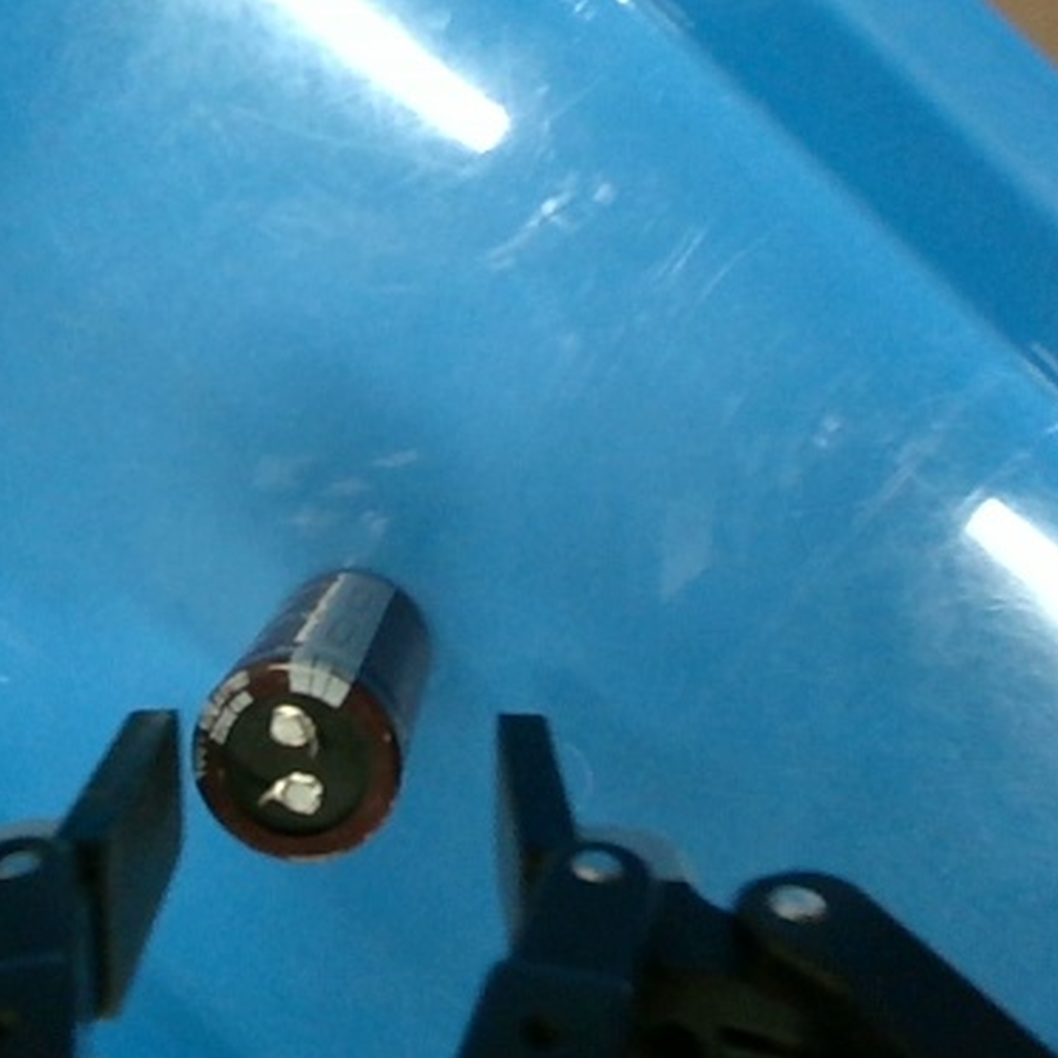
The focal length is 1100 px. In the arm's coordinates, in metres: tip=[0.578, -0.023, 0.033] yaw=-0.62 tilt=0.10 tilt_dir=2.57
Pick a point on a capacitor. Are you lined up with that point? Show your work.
Capacitor: pixel (307, 716)
Spot straight below the gripper: (334, 813)
Error right in the picture ≈ -0.002 m
Error up in the picture ≈ 0.020 m
Picture right, in the arm's axes = (cos(yaw), sin(yaw)) = (cos(-0.62), sin(-0.62)) = (0.814, -0.581)
Picture up, in the arm's axes = (-sin(yaw), cos(yaw)) = (0.581, 0.814)
Move = error right · picture right + error up · picture up = -0.002 · (0.814, -0.581) + 0.020 · (0.581, 0.814) = (0.010, 0.017) m
Goal = tip + move = (0.578, -0.023) + (0.010, 0.017) = (0.588, -0.006) m
Length of the move = √(0.010² + 0.017²) = 0.01972 m
Lined up (within 0.02 m)? 0.01972 < 0.02, so yes
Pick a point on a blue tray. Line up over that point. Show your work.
Blue tray: pixel (849, 131)
Spot straight below the gripper: (334, 813)
Error right in the picture ≈ 0.079 m
Error up in the picture ≈ 0.101 m
Picture right, in the arm's axes = (cos(yaw), sin(yaw)) = (cos(-0.62), sin(-0.62)) = (0.814, -0.581)
Picture up, in the arm's axes = (-sin(yaw), cos(yaw)) = (0.581, 0.814)
Move = error right · picture right + error up · picture up = 0.079 · (0.814, -0.581) + 0.101 · (0.581, 0.814) = (0.123, 0.036) m
Goal = tip + move = (0.578, -0.023) + (0.123, 0.036) = (0.701, 0.013) m
Length of the move = √(0.123² + 0.036²) = 0.128 m
Lined up to begin with (within 0.02 m)? 0.128 ≥ 0.02, so no
